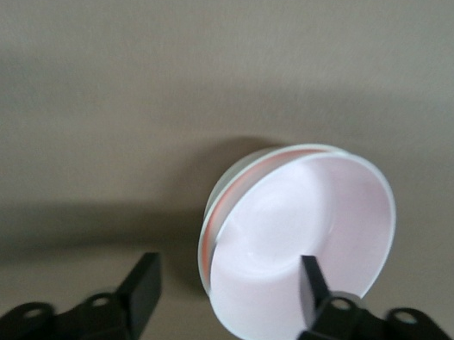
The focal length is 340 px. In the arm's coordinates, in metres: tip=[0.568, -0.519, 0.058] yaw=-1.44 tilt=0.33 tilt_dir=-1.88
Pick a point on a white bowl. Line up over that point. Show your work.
White bowl: at (220, 196)
Spot straight below the gripper: (213, 243)
Offset right in the picture ≈ 0.001 m
Offset up in the picture ≈ 0.038 m
Picture right, in the arm's axes = (cos(yaw), sin(yaw)) = (cos(-1.44), sin(-1.44)) = (0.130, -0.991)
Picture up, in the arm's axes = (-sin(yaw), cos(yaw)) = (0.991, 0.130)
Move = offset right × picture right + offset up × picture up = 0.001 × (0.130, -0.991) + 0.038 × (0.991, 0.130) = (0.038, 0.004) m
New position = tip + move = (0.568, -0.519) + (0.038, 0.004) = (0.606, -0.515) m
Distance to move = √(0.038² + 0.004²) = 0.038 m
Lined up already (within 0.02 m)? 0.038 ≥ 0.02, so no
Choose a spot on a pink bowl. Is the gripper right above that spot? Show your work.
Pink bowl: at (318, 239)
Spot straight below the gripper: (213, 243)
Offset right in the picture ≈ 0.071 m
Offset up in the picture ≈ -0.008 m
Picture right, in the arm's axes = (cos(yaw), sin(yaw)) = (cos(-1.44), sin(-1.44)) = (0.130, -0.991)
Picture up, in the arm's axes = (-sin(yaw), cos(yaw)) = (0.991, 0.130)
Move = offset right × picture right + offset up × picture up = 0.071 × (0.130, -0.991) + (-0.008) × (0.991, 0.130) = (0.001, -0.071) m
New position = tip + move = (0.568, -0.519) + (0.001, -0.071) = (0.569, -0.590) m
Distance to move = √(0.001² + (-0.071)²) = 0.071 m
Lined up (within 0.02 m)? 0.071 ≥ 0.02, so no
